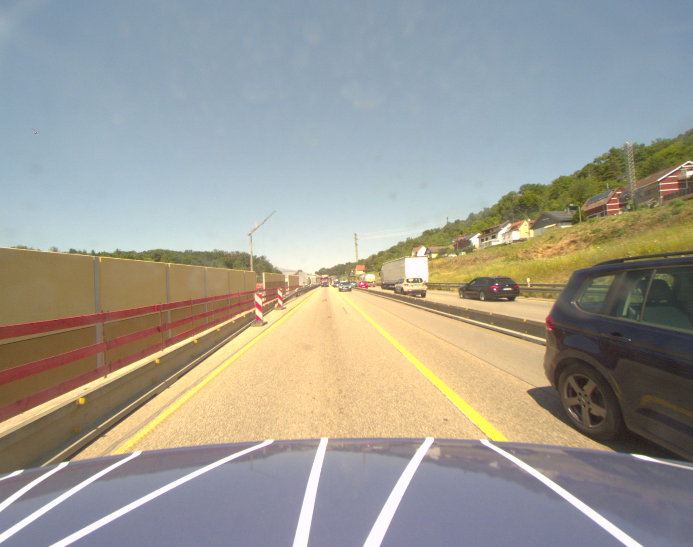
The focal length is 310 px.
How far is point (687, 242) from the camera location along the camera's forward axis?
60.0 ft

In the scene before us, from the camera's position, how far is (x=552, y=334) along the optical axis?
11.1 ft

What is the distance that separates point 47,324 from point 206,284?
12.1 metres

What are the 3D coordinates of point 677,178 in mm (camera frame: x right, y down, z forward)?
(65201, -18729, 67028)

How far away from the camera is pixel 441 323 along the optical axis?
452 inches

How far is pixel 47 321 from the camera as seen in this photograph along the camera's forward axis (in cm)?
850

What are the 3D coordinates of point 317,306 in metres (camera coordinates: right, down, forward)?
(-1.91, 2.13, 19.62)

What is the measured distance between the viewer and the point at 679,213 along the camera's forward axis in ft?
130

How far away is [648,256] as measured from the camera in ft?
64.5

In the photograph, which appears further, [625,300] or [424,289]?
[424,289]

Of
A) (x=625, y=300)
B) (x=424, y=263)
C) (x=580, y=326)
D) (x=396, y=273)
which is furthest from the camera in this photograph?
(x=396, y=273)

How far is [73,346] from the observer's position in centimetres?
936

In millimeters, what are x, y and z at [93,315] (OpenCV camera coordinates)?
(-8926, 1487, 10303)

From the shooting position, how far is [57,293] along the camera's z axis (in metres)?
8.92

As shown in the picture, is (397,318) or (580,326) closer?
(580,326)

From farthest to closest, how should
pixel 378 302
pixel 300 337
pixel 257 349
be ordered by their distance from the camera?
1. pixel 378 302
2. pixel 300 337
3. pixel 257 349

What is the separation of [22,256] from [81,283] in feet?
7.05

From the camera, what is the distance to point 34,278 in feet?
26.9

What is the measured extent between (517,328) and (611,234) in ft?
173

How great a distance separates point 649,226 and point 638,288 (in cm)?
5249

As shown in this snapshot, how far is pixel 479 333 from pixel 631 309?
680cm

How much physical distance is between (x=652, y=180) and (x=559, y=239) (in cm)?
3557

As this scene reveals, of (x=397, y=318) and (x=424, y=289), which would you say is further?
(x=424, y=289)
